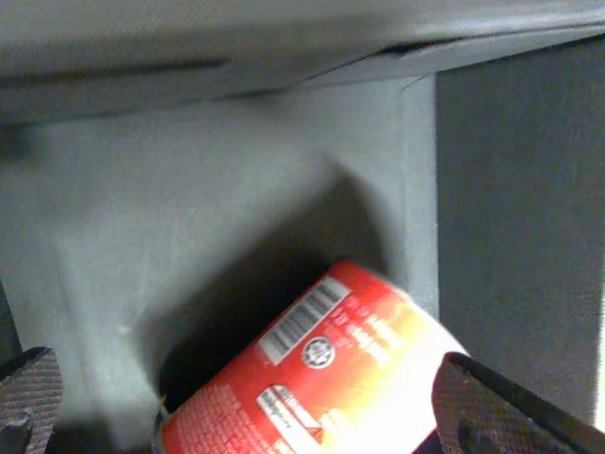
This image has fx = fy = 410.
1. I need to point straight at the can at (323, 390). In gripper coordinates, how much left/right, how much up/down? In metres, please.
right by 0.03 metres, down by 0.03 metres
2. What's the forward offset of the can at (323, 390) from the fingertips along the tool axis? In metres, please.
0.02 metres
